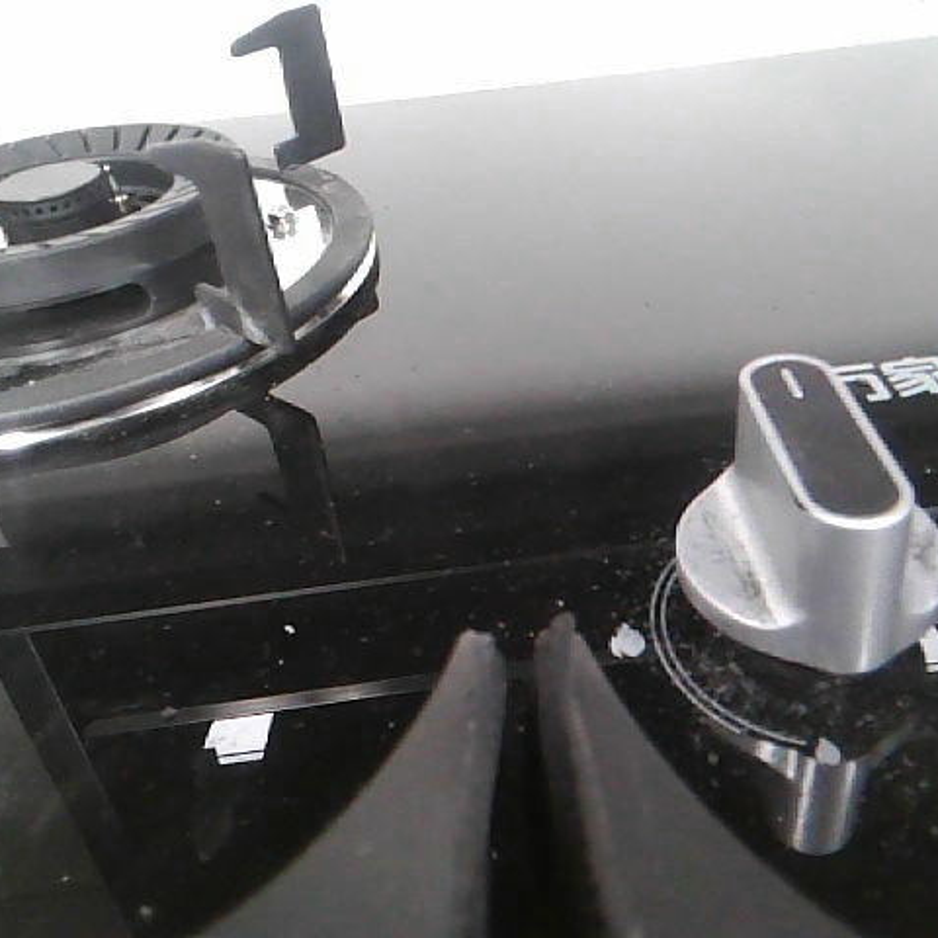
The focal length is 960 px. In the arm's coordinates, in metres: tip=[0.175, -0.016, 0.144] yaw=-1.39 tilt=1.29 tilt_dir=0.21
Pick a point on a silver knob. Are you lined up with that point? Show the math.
Silver knob: pixel (815, 561)
Going straight down, the gripper lands at: (531, 857)
Offset right in the image ≈ 0.044 m
Offset up in the image ≈ 0.030 m
Image right, in the arm's axes = (cos(yaw), sin(yaw)) = (cos(-1.39), sin(-1.39)) = (0.180, -0.984)
Image up, in the arm's axes = (-sin(yaw), cos(yaw)) = (0.984, 0.180)
Move = offset right * image right + offset up * image up = 0.044 * (0.180, -0.984) + 0.030 * (0.984, 0.180) = (0.037, -0.038) m
Target = tip + move = (0.175, -0.016) + (0.037, -0.038) = (0.212, -0.054) m
Length of the move = sqrt(0.037^2 + (-0.038)^2) = 0.053 m
Lined up (within 0.02 m)? 0.053 >= 0.02, so no
